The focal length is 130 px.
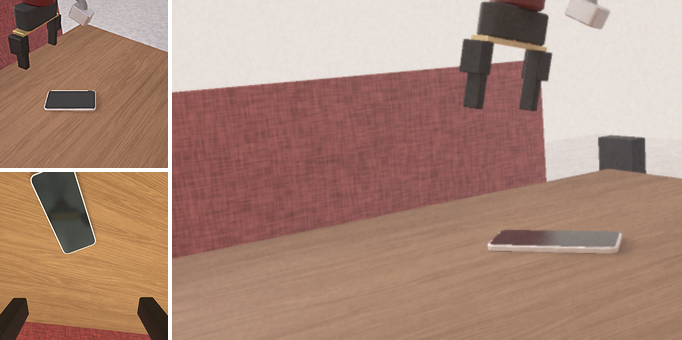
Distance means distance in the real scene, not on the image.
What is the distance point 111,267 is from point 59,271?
125 millimetres

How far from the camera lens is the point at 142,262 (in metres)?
0.325

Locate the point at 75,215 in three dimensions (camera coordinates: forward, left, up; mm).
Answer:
(242, 16, 75)

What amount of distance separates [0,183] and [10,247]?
113mm

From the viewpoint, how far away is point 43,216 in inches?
9.57

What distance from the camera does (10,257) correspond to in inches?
10.67

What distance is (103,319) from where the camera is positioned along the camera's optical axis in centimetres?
40.9

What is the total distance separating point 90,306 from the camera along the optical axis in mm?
373

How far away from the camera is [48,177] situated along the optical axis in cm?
20.8

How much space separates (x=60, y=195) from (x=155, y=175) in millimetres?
174

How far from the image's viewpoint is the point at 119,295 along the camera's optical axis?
1.205 ft

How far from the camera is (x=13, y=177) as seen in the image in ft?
0.684

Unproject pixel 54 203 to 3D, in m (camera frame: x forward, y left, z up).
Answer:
(0.227, 0.052, 0.092)

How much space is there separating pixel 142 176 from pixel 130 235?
10.9cm

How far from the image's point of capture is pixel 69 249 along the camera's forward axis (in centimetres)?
27.2

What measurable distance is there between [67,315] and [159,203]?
0.358m

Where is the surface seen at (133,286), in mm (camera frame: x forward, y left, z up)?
(359, -134, -83)
